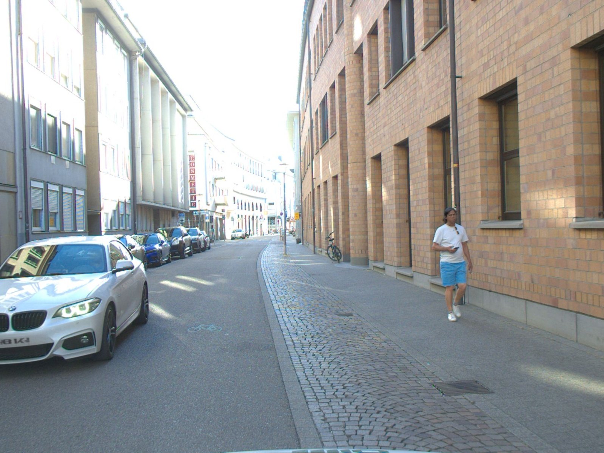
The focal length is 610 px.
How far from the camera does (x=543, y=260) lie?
8.46m

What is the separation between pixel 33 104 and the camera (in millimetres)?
20609

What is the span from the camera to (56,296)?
6904 millimetres

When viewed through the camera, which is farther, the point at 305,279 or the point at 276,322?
the point at 305,279

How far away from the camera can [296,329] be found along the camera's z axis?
374 inches

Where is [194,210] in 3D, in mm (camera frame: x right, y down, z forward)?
(-9956, -1405, 56590)

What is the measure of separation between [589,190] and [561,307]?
1.53 m

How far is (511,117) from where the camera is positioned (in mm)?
10511

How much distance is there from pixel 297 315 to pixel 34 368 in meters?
4.90

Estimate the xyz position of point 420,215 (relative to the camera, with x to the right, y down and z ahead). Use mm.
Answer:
(2779, -244, 14223)

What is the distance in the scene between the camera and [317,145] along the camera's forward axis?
1292 inches

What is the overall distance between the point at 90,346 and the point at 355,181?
16.0 meters

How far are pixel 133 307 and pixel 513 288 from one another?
573 centimetres

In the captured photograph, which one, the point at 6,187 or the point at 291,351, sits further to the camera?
the point at 6,187

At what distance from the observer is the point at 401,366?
271 inches

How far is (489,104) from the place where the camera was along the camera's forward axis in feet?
34.4

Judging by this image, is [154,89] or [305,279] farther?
[154,89]

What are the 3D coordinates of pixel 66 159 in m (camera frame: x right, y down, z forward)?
(-9.18, -2.49, 23.81)

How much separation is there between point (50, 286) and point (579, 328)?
646cm

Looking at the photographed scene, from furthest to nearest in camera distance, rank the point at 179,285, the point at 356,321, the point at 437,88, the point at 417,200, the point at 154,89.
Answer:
the point at 154,89, the point at 179,285, the point at 417,200, the point at 437,88, the point at 356,321

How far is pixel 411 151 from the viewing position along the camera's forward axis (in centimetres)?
1481

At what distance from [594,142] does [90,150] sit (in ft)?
83.6

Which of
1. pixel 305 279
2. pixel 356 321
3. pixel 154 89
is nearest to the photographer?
pixel 356 321
